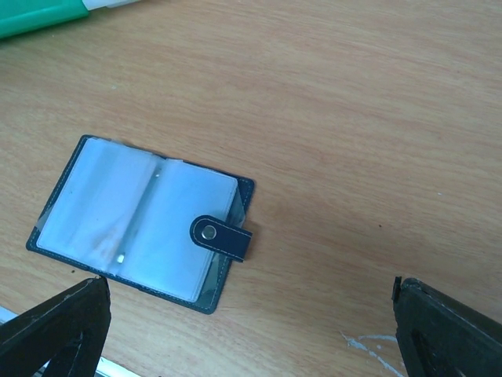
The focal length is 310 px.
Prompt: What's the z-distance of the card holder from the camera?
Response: 23.3 cm

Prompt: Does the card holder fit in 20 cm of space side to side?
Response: yes

